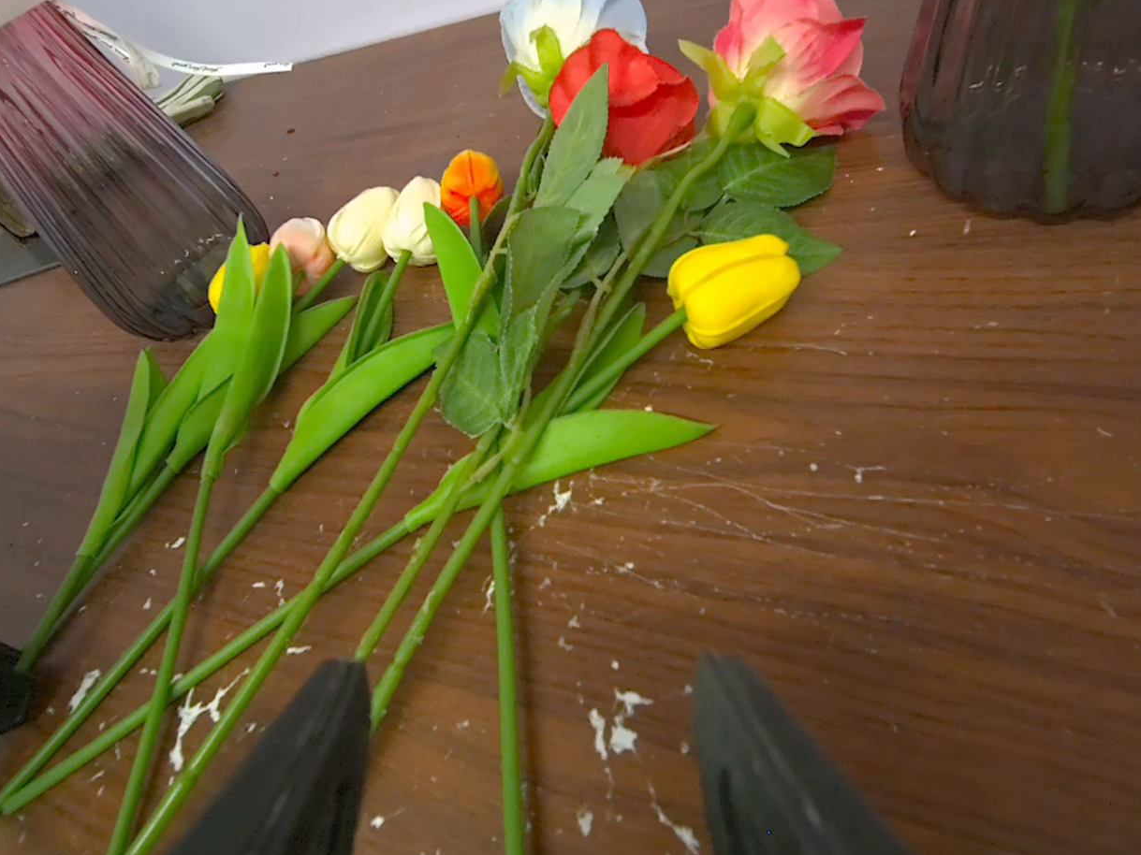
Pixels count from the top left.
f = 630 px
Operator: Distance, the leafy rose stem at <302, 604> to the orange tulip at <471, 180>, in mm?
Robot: 200
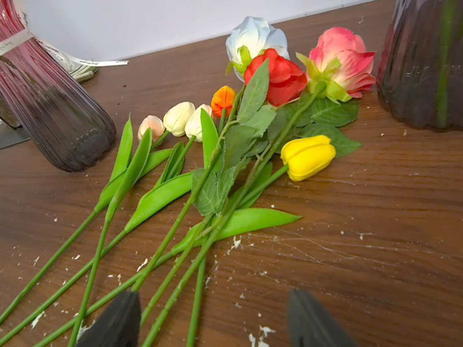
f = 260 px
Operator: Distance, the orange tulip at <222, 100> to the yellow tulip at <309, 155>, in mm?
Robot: 133
